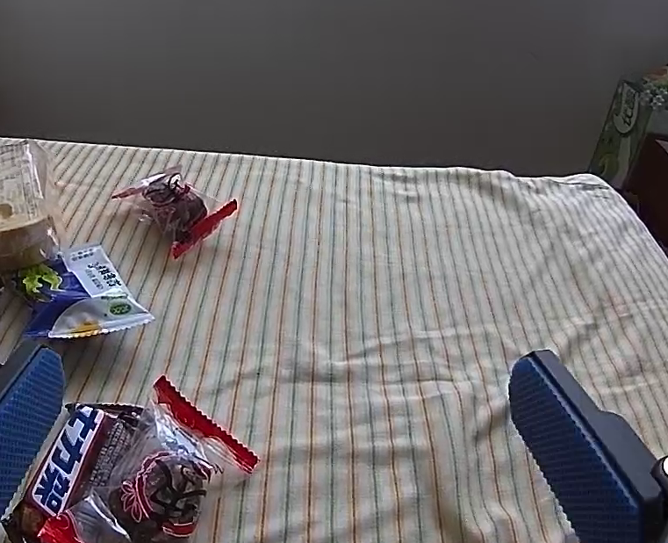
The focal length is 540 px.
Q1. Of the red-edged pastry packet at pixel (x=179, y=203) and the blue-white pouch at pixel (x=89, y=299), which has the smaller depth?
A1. the blue-white pouch

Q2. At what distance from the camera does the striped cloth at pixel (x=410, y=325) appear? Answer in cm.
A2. 30.5 cm

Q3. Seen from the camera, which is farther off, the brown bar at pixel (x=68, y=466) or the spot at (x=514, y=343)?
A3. the spot at (x=514, y=343)

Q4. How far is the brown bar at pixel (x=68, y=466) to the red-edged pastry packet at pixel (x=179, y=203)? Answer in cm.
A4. 17.6 cm

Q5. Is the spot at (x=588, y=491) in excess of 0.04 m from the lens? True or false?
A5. true

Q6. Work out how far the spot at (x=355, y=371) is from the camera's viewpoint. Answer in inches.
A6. 10.8 in

